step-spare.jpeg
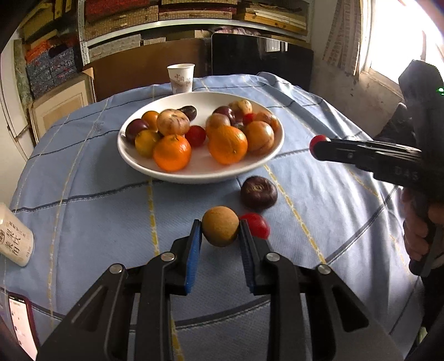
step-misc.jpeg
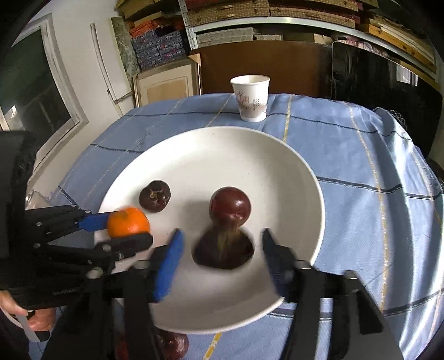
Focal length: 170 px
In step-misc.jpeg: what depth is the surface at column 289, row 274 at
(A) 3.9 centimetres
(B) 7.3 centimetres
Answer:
(B) 7.3 centimetres
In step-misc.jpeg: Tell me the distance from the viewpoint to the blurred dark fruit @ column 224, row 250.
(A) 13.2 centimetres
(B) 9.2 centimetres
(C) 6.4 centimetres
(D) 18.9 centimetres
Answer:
(A) 13.2 centimetres
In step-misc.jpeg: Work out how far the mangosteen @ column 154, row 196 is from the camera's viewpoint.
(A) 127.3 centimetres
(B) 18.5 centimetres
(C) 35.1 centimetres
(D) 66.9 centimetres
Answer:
(B) 18.5 centimetres
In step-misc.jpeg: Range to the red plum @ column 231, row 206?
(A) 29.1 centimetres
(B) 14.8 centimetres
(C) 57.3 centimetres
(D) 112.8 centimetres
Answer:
(B) 14.8 centimetres
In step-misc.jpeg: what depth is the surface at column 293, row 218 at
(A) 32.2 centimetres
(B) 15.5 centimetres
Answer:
(B) 15.5 centimetres
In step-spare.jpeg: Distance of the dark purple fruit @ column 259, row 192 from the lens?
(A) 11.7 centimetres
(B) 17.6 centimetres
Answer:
(B) 17.6 centimetres
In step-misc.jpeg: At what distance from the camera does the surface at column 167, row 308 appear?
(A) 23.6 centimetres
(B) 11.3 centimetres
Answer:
(B) 11.3 centimetres
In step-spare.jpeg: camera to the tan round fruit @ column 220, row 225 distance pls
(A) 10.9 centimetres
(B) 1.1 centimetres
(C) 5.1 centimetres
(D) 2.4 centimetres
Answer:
(A) 10.9 centimetres
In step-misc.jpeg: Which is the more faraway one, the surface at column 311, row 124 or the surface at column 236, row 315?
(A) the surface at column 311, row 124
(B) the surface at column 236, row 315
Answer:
(A) the surface at column 311, row 124
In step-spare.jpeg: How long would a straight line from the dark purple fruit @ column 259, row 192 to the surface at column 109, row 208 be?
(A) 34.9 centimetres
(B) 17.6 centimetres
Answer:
(B) 17.6 centimetres
